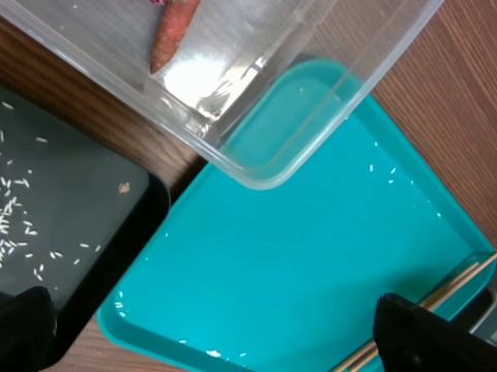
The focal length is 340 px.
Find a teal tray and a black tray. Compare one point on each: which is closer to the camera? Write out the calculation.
Teal tray: at (263, 270), depth ≈ 33.1 cm
Black tray: at (82, 212), depth ≈ 25.5 cm
Comparison: 25.5 < 33.1
Closer: black tray
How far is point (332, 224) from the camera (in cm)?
33.3
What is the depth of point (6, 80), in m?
0.211
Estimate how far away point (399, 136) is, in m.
0.299
